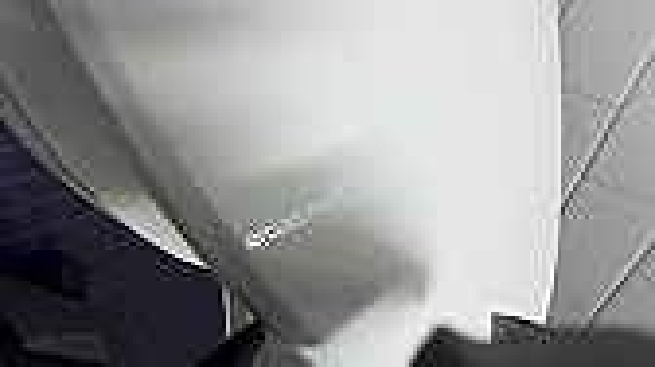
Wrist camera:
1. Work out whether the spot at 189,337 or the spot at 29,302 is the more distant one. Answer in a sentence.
The spot at 189,337 lies farther out.
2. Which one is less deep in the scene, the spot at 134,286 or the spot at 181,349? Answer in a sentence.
The spot at 134,286 is in front.
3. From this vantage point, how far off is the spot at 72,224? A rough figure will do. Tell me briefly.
26 in or so.
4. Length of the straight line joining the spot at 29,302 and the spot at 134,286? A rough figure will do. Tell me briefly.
approx 15 in
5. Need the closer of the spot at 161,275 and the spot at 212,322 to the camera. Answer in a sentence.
The spot at 161,275 is closer to the camera.
